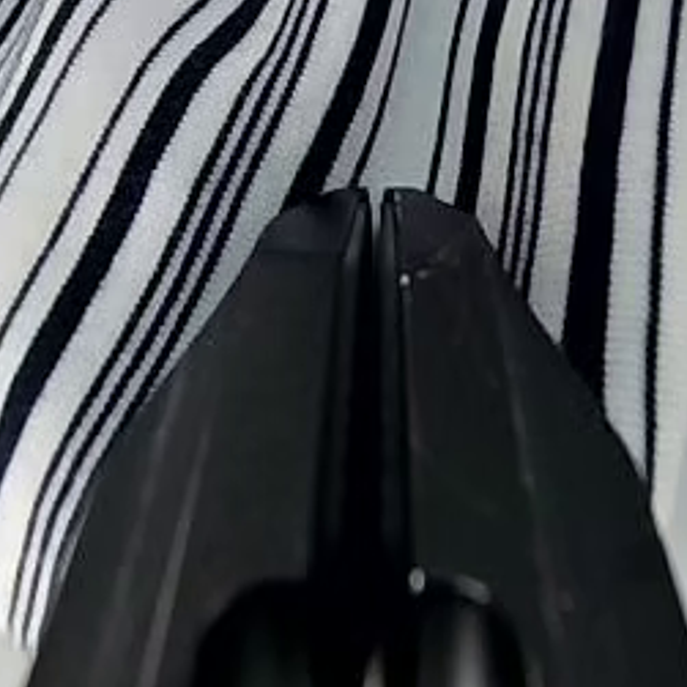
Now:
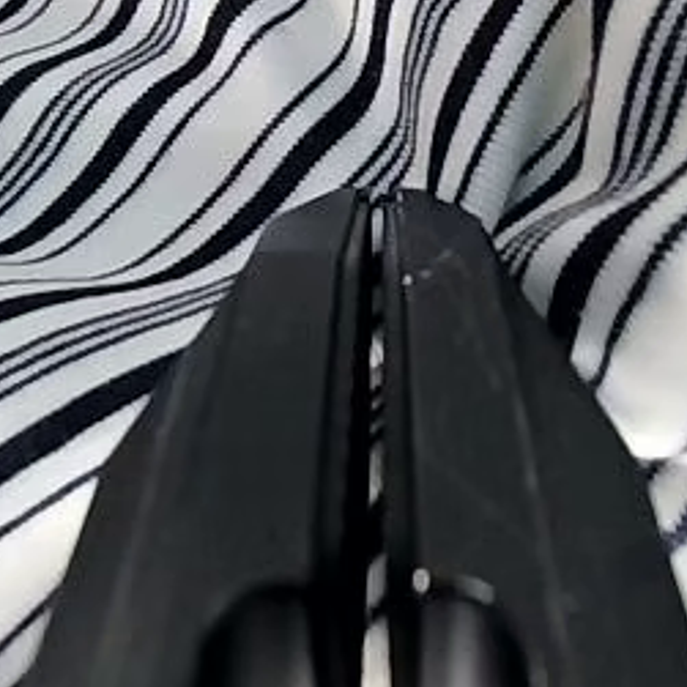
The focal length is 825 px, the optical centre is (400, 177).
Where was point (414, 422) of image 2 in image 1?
on the gripper
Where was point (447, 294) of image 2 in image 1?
on the gripper
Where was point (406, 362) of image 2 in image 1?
on the gripper
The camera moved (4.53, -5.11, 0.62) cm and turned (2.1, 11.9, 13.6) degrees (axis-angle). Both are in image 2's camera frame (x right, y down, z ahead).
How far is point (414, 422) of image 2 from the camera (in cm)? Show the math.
Same point in image 1: it moves with the camera, so can't triangulate
Estimated depth ≈ 6.2 cm
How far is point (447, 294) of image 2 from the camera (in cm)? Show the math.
Same point in image 1: it moves with the camera, so can't triangulate
Estimated depth ≈ 7.1 cm
